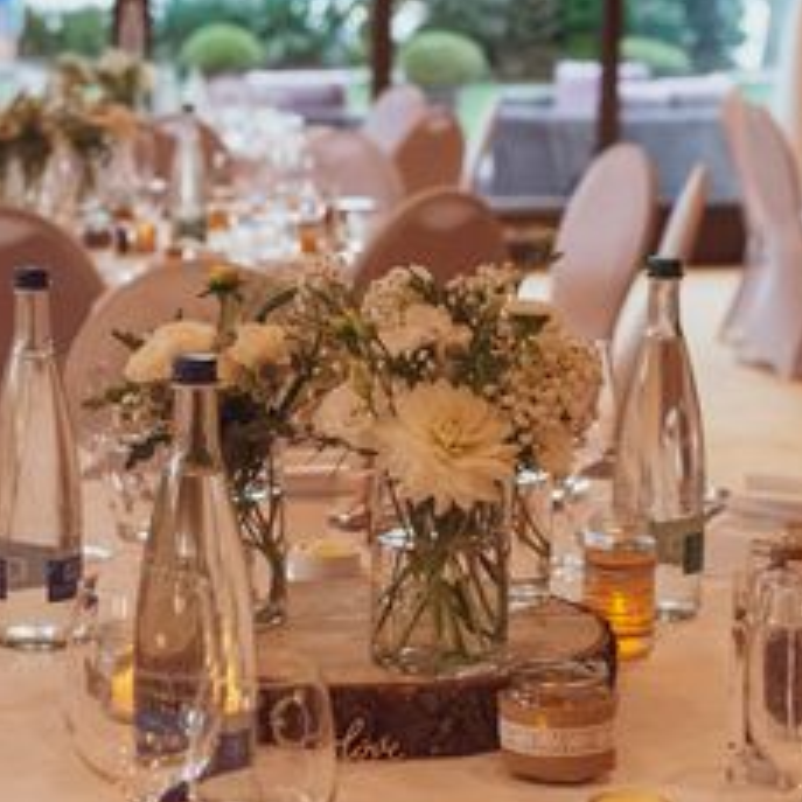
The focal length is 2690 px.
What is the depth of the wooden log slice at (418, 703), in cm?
227.7
